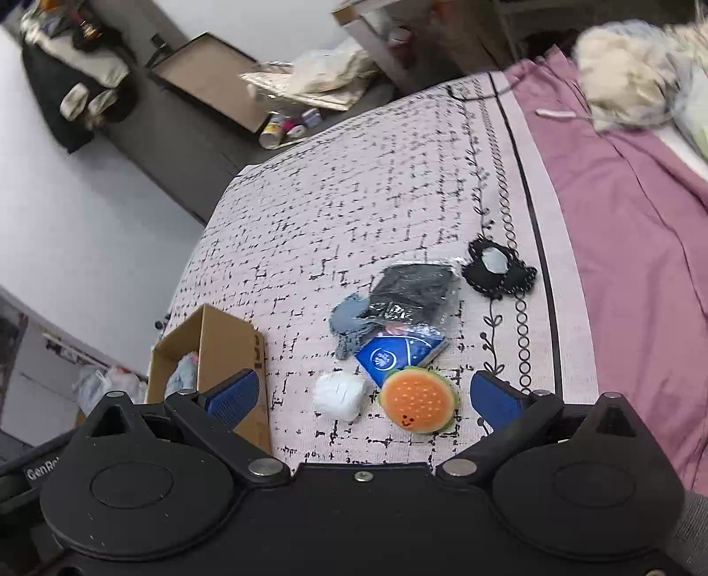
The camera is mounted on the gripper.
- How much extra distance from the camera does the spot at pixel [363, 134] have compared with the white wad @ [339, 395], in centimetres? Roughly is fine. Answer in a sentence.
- The difference in camera distance, the spot at pixel [363, 134] minus the white wad @ [339, 395], is 26 cm.
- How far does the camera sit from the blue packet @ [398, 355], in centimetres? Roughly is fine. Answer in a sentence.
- The z-distance from the camera to the blue packet @ [398, 355] is 27 cm.
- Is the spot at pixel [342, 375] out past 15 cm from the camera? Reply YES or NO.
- YES
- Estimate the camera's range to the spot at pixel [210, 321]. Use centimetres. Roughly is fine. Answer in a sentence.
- The distance from the camera to the spot at pixel [210, 321] is 34 cm.
